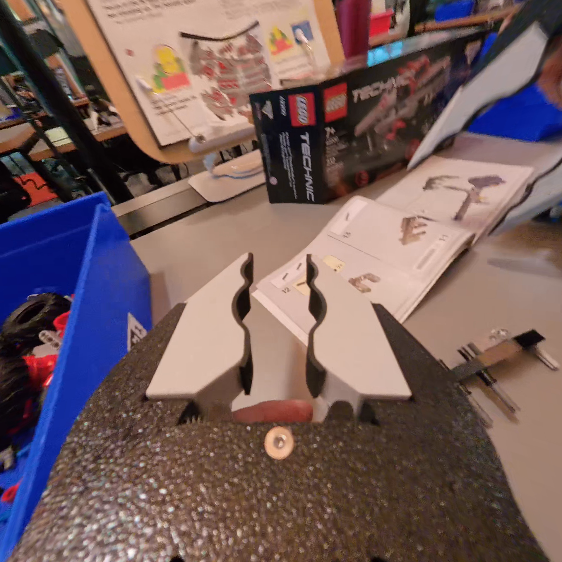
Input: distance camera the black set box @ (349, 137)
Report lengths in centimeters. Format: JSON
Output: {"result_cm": 29.8}
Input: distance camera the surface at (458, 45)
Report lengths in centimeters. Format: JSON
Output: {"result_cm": 29.8}
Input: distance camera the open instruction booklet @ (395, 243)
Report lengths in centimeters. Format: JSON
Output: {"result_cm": 23.3}
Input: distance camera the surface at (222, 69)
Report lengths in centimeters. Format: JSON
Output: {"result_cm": 31.2}
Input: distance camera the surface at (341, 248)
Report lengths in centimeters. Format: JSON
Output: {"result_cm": 25.9}
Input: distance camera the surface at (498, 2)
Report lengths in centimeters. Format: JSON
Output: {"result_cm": 209.6}
